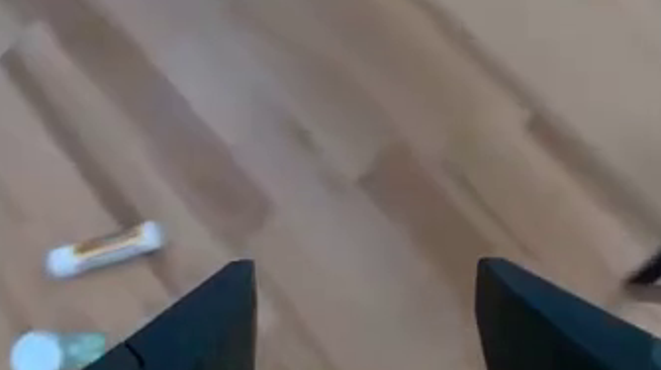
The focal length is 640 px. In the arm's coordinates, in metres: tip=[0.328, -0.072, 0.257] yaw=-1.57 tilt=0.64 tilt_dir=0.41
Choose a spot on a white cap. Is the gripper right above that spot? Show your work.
White cap: at (36, 349)
Spot straight below the gripper: (466, 306)
Gap right in the picture ≈ -0.227 m
Gap up in the picture ≈ -0.025 m
Picture right, in the arm's axes = (cos(yaw), sin(yaw)) = (cos(-1.57), sin(-1.57)) = (0.001, -1.000)
Picture up, in the arm's axes = (-sin(yaw), cos(yaw)) = (1.000, 0.001)
Move = gap right · picture right + gap up · picture up = -0.227 · (0.001, -1.000) + (-0.025) · (1.000, 0.001) = (-0.025, 0.227) m
New position = tip + move = (0.328, -0.072) + (-0.025, 0.227) = (0.303, 0.155) m
Length of the move = √((-0.025)² + 0.227²) = 0.228 m
Lined up (within 0.02 m)? 0.228 ≥ 0.02, so no
